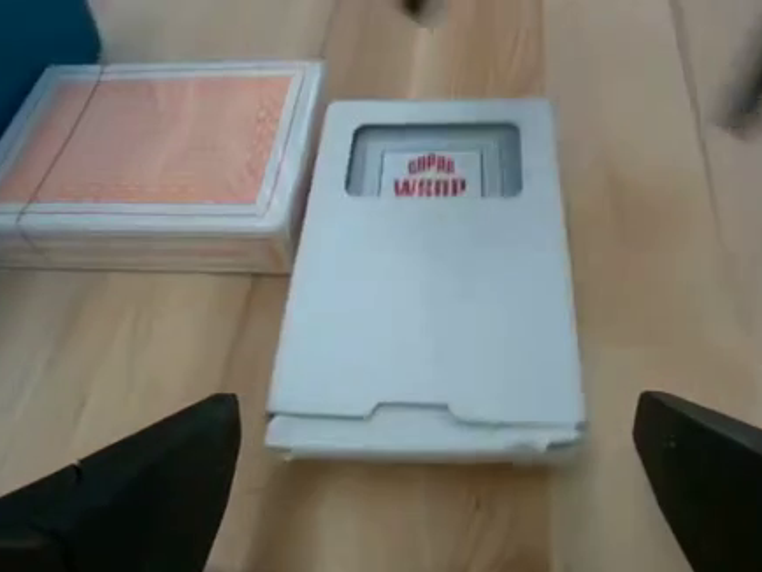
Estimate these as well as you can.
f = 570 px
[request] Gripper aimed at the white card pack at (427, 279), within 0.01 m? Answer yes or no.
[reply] no
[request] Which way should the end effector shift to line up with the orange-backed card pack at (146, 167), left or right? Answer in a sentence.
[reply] To bring the tool in line with the orange-backed card pack at (146, 167), nudge it left.
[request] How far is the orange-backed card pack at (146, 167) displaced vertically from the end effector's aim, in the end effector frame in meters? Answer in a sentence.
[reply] Aligning the fingers with the orange-backed card pack at (146, 167), as seen in the wrist camera, takes a vertical move of 0.042 m up.
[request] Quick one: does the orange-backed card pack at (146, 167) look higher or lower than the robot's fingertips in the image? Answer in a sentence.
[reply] The orange-backed card pack at (146, 167) is higher in the image.
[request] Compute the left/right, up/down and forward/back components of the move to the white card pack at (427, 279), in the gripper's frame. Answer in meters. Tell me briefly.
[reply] Go 0.003 m left, 0.021 m up and 0.023 m forward.
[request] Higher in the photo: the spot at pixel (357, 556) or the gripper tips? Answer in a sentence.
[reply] In the photo, the gripper tips appear higher than the spot at pixel (357, 556).
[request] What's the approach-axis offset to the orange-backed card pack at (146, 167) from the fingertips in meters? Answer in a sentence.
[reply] Ignoring sideways offset, the orange-backed card pack at (146, 167) is ahead of the fingertips along the tool axis by 0.059 m.
